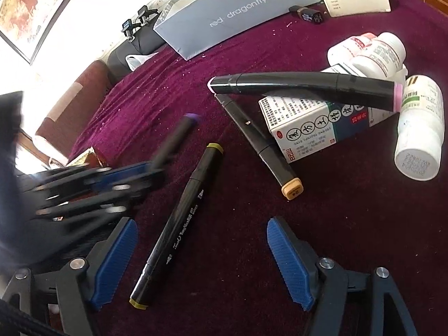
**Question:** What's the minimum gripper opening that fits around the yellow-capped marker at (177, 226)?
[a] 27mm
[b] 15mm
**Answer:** b

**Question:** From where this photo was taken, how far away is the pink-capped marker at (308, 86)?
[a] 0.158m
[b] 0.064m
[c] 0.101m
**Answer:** c

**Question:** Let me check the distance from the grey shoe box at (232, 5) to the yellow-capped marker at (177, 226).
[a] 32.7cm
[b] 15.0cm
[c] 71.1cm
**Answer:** a

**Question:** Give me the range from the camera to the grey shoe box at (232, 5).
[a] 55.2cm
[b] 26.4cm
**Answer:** b

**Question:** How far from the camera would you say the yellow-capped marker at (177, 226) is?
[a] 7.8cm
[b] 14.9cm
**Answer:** b

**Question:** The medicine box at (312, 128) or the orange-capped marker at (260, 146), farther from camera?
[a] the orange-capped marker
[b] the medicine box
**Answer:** a

